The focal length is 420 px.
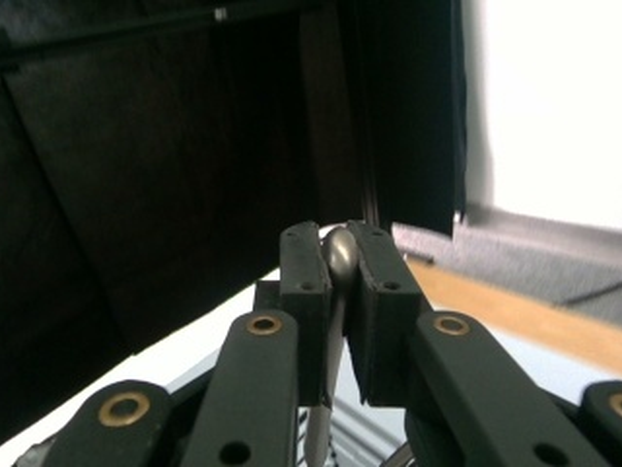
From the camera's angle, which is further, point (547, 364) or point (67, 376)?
point (67, 376)

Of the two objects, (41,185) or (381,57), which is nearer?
(41,185)

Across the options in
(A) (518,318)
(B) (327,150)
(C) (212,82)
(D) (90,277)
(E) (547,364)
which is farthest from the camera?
(B) (327,150)

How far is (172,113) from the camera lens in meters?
1.230

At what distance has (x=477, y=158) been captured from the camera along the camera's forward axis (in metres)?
1.954

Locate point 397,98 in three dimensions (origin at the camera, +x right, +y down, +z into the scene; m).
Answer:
(0.297, -0.466, 1.467)

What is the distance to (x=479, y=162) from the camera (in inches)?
77.11

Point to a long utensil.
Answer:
(339, 257)

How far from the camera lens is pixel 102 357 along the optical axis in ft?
4.091

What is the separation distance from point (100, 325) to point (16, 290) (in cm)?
25.6

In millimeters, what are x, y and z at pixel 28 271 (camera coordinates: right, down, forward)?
(-728, 97, 1049)

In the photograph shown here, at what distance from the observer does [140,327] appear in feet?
4.324

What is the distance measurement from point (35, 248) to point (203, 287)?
0.540 meters

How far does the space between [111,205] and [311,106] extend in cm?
78.6

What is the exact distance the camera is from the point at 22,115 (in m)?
0.972

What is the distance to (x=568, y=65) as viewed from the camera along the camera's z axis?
153.9 cm

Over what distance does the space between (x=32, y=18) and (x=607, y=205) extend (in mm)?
1944

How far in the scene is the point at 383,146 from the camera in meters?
1.592
